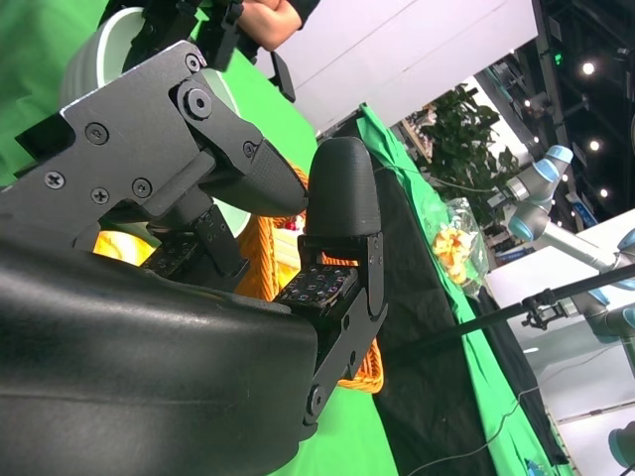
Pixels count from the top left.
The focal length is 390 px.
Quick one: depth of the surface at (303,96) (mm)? The surface at (303,96) sits about 2731 mm away.
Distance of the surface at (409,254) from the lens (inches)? Somewhere near 41.1 in.
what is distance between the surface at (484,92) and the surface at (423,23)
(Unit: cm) My estimate is 319.2 cm.
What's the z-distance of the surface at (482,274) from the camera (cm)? Depth: 106.6 cm.
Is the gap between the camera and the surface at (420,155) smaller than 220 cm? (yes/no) No.
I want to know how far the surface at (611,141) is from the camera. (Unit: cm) Close to 505.2 cm.
